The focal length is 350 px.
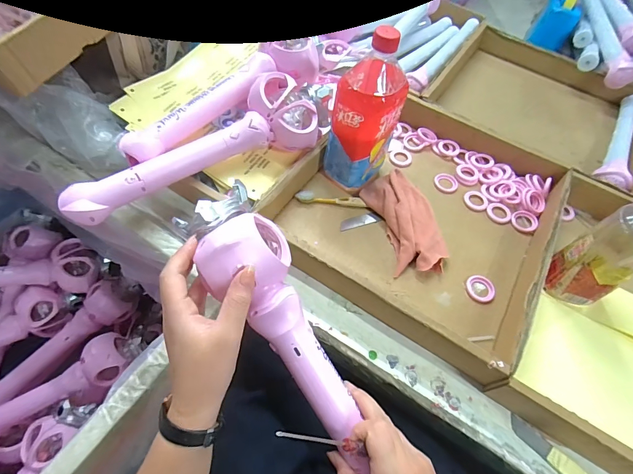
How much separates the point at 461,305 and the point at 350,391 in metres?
0.206

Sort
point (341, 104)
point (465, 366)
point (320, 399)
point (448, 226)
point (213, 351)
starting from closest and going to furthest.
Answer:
point (213, 351)
point (320, 399)
point (465, 366)
point (341, 104)
point (448, 226)

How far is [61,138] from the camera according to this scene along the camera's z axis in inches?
18.69

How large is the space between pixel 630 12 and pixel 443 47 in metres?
0.358

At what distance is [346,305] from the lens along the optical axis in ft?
1.465

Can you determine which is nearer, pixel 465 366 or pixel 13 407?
pixel 465 366

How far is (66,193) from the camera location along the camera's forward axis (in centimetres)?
38.6

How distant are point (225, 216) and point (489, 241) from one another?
39.7 centimetres

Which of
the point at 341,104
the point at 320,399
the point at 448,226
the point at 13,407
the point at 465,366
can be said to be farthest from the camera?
the point at 13,407

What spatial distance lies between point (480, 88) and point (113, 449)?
2.779 ft

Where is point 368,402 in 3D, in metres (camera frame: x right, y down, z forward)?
(0.050, 0.157, 0.332)

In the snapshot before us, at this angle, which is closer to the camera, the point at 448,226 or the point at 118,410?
the point at 118,410

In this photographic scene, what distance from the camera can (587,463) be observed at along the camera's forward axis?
0.372 metres

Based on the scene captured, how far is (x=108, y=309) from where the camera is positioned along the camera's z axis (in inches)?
25.31

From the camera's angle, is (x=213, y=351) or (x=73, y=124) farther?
(x=73, y=124)

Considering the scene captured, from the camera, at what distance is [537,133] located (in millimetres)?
648

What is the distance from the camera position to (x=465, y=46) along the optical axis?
0.709m

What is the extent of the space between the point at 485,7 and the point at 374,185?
2.435ft

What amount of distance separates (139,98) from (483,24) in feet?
2.376

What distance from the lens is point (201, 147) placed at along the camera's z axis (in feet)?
1.474

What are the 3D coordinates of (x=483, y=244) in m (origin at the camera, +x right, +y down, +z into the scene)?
(0.247, 0.012, 0.517)

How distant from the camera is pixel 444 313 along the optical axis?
0.451 m

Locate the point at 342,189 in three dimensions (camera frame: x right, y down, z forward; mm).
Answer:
(40, -75, 548)
